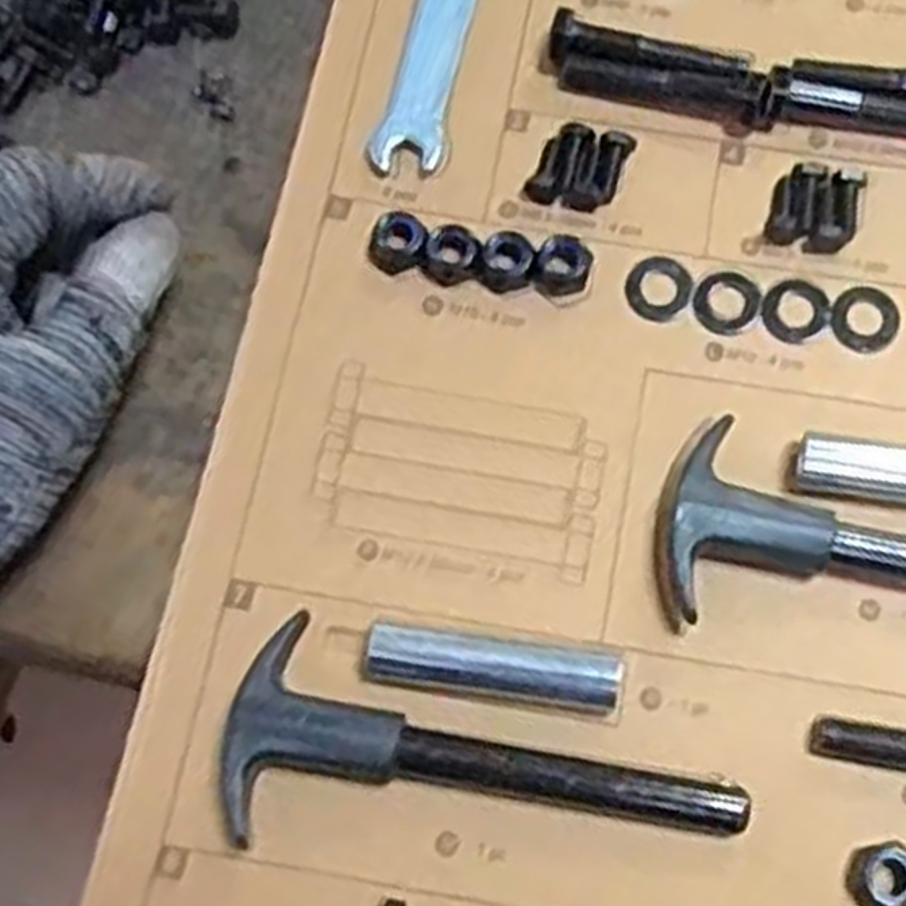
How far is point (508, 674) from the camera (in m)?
0.31
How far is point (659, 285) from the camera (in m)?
0.36
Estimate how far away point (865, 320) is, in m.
0.35
